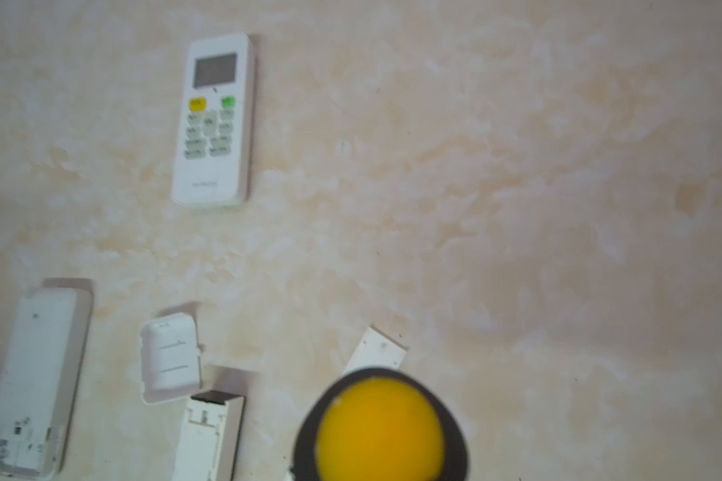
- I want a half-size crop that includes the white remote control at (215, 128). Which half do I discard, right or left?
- right
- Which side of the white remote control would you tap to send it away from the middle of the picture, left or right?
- right
